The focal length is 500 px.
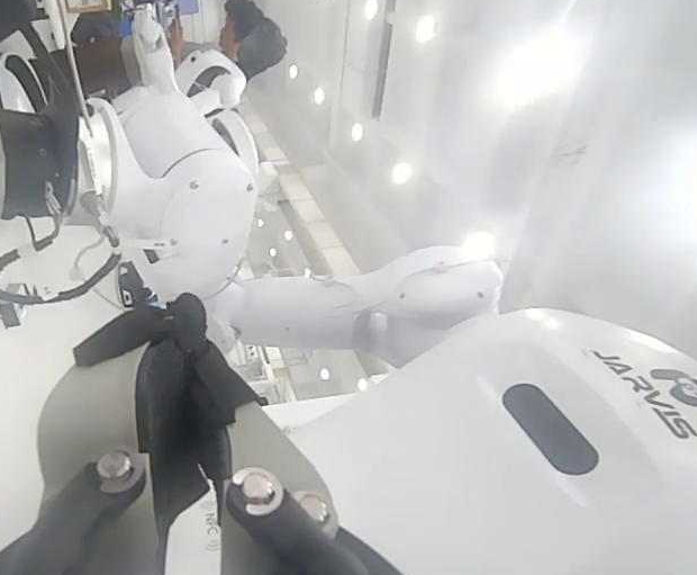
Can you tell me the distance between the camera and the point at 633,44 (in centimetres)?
438.1

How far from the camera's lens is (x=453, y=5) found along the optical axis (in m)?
5.37

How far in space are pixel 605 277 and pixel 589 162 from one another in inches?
34.24

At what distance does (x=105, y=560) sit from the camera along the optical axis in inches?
2.70

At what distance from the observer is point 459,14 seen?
5324 millimetres

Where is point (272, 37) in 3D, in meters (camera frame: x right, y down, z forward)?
(-0.405, -1.153, 2.555)

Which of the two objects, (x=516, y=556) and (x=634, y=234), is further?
(x=634, y=234)

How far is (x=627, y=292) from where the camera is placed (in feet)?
14.66

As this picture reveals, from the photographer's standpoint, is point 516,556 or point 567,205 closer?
point 516,556

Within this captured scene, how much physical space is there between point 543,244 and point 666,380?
4819 millimetres

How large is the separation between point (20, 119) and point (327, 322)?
39.4 centimetres

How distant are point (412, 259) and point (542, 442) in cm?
28.5

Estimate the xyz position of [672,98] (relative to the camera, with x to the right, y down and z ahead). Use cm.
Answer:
(190.7, -112.7, 418.6)

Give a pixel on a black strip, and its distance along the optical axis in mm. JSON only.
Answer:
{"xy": [181, 334], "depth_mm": 121}

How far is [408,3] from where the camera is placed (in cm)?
576.8

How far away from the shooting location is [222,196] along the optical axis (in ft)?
1.12

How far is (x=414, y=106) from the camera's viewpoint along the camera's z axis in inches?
232.01

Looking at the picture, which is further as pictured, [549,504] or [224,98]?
[224,98]
